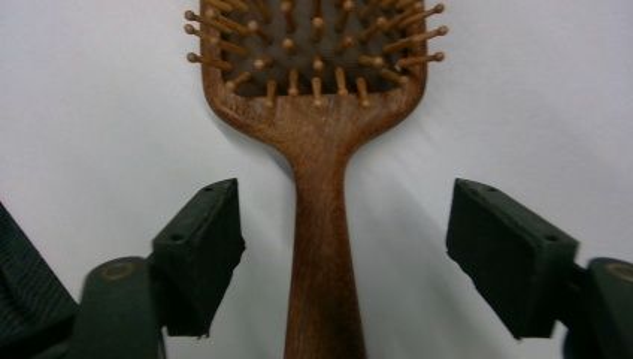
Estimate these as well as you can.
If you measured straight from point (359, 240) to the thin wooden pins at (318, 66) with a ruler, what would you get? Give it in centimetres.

around 6.5 cm

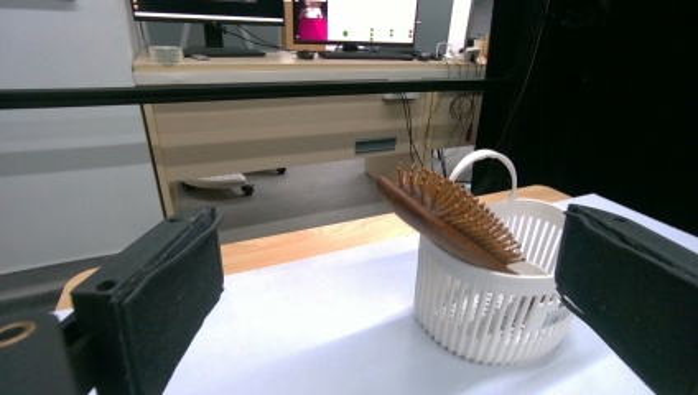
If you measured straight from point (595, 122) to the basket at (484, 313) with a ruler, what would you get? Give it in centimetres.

around 142.4 cm

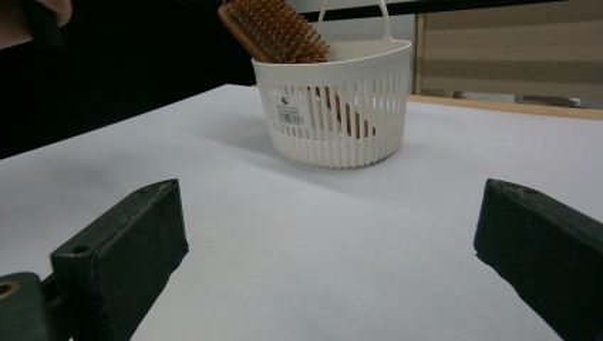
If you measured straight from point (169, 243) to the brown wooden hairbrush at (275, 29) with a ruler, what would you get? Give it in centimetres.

around 29.4 cm

